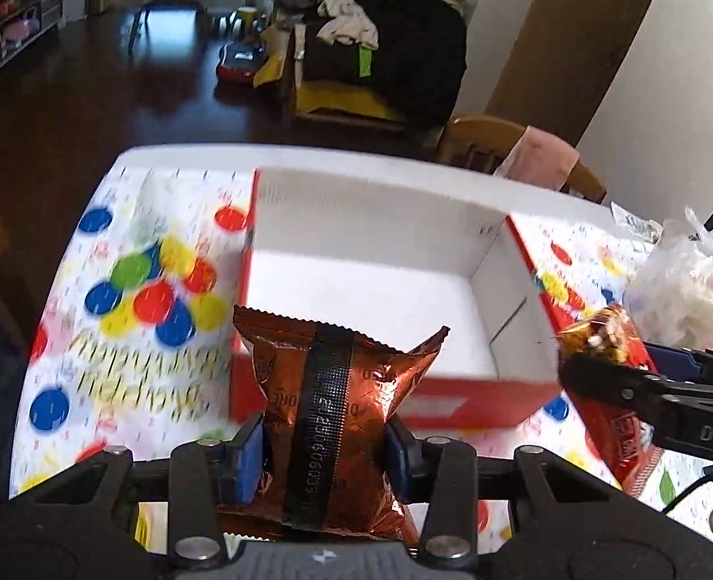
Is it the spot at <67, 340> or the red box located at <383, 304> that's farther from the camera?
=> the red box located at <383, 304>
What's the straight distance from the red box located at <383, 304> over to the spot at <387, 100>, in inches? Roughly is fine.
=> around 71 inches
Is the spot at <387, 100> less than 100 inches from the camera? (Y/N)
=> Y
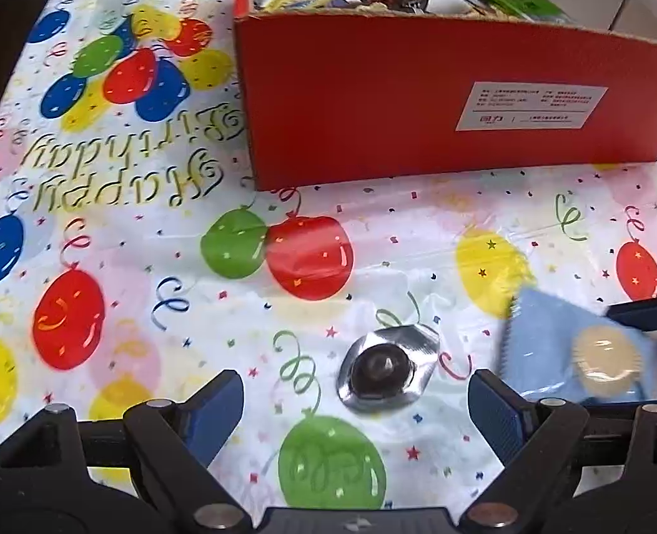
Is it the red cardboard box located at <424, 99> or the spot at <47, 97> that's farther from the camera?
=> the spot at <47, 97>
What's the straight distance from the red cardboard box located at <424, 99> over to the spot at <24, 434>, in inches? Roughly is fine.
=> around 8 inches
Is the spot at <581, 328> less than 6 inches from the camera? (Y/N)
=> N
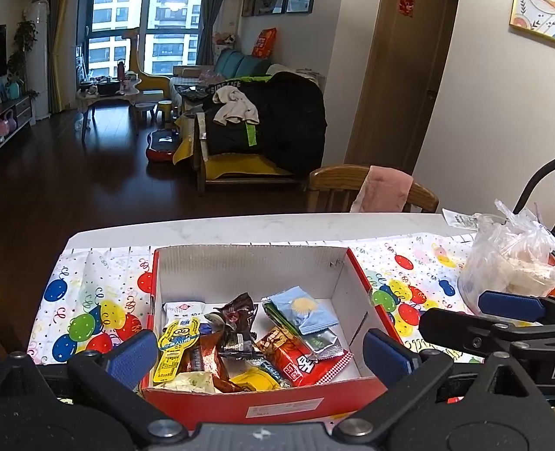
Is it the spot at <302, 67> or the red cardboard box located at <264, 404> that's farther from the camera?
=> the spot at <302, 67>
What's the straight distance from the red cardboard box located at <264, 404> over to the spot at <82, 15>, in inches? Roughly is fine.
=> around 209 inches
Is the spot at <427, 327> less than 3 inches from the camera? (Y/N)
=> N
